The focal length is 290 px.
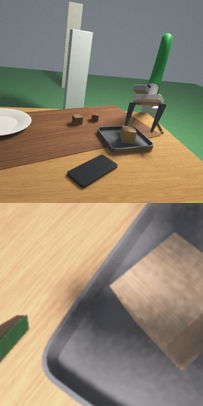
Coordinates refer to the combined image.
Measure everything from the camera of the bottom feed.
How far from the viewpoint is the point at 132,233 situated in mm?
222

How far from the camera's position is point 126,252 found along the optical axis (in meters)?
0.226

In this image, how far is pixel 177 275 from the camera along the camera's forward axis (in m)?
0.145

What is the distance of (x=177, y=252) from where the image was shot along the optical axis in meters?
0.152

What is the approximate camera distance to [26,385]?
21.5 centimetres

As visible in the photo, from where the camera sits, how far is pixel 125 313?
20.4 centimetres

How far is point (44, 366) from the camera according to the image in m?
0.192
